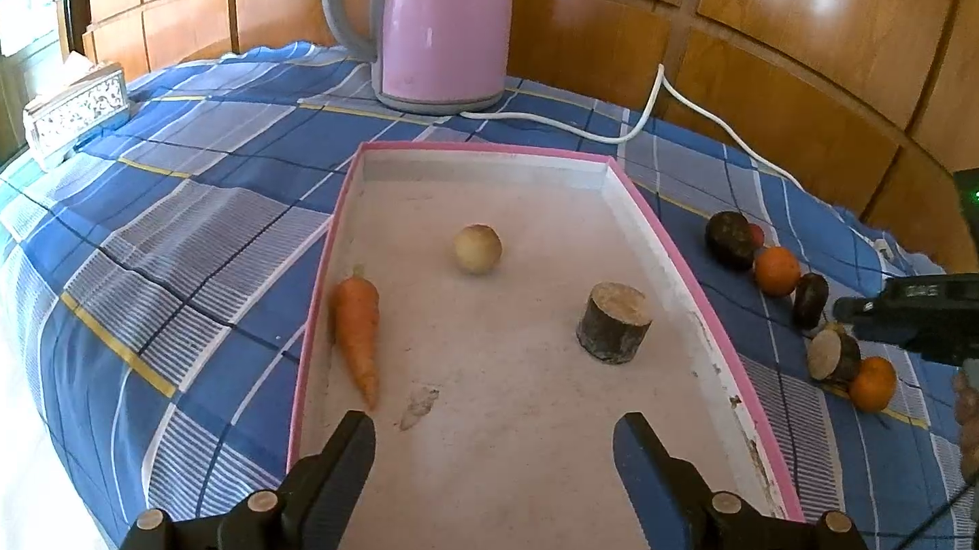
The carrot, as compared with the blue checked cloth at (150, 271), is found further to the right in the image.
Horizontally in the image, the blue checked cloth at (150, 271) is, relative to the pale round fruit at (479, 250), to the left.
